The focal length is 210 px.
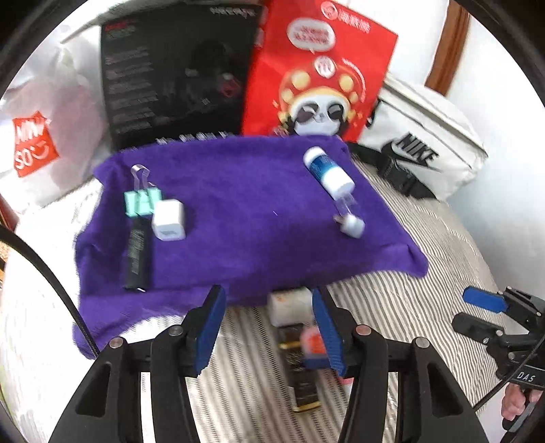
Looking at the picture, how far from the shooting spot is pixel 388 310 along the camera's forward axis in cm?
19.0

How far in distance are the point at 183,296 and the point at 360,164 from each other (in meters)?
0.373

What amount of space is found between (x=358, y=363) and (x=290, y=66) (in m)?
0.321

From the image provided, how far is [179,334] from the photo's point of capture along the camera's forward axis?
0.071m

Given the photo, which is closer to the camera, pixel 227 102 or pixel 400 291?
pixel 400 291

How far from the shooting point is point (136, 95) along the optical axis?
18.9 centimetres

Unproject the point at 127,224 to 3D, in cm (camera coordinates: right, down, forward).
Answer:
(-15.5, -1.3, 19.1)

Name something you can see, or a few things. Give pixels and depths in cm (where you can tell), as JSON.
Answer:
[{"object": "green binder clip", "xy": [141, 201], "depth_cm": 19.7}, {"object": "purple towel", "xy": [245, 222], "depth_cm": 22.1}, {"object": "black box", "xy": [177, 72], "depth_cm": 18.9}, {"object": "black stick", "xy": [137, 256], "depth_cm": 16.3}, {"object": "white charger", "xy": [169, 220], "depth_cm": 17.6}, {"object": "clear cap", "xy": [347, 204]}]

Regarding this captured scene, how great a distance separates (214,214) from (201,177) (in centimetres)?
6.5

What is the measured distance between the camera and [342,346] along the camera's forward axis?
0.069 m

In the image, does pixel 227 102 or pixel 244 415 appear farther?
pixel 227 102

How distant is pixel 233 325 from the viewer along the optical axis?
0.162m

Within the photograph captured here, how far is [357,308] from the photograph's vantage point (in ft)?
0.613

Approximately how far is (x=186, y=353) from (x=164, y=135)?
30.2 cm

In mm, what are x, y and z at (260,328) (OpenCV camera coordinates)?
(-7, 78, 164)

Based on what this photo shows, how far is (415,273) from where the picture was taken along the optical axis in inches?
8.50

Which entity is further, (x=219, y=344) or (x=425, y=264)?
(x=425, y=264)

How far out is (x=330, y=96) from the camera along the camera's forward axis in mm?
266
